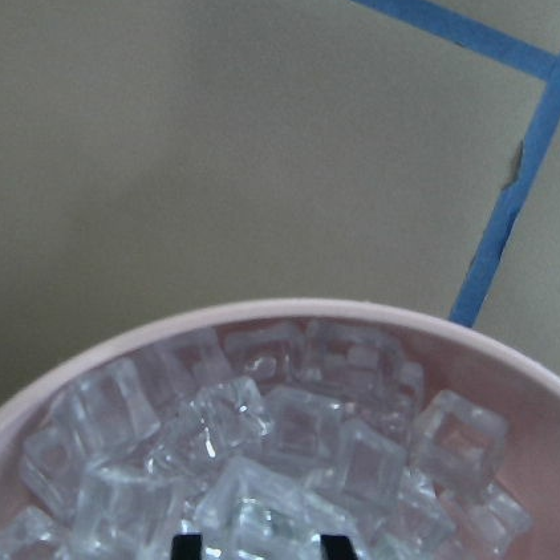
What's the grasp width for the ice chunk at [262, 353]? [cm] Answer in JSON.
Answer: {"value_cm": 2.2}
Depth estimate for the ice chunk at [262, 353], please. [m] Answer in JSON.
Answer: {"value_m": 0.186}
